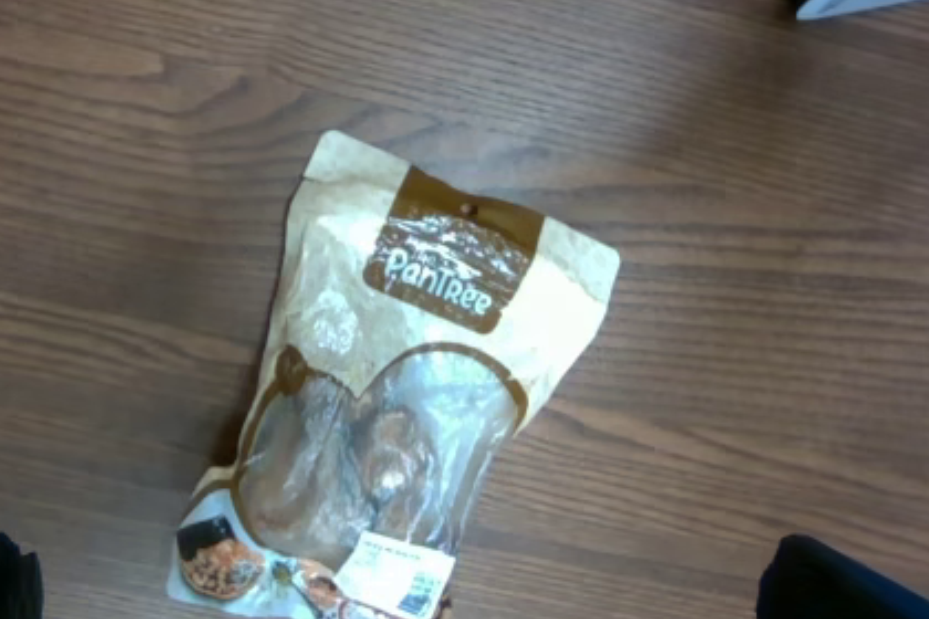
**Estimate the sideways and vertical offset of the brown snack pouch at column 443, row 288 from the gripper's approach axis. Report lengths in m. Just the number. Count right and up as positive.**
(0.032, -0.060)

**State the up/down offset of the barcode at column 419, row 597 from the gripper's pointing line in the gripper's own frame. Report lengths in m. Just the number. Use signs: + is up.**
-0.189

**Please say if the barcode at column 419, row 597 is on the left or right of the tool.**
right

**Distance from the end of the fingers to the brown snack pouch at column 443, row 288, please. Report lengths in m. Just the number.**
0.245

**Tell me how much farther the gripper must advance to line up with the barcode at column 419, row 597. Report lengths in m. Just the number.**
0.171

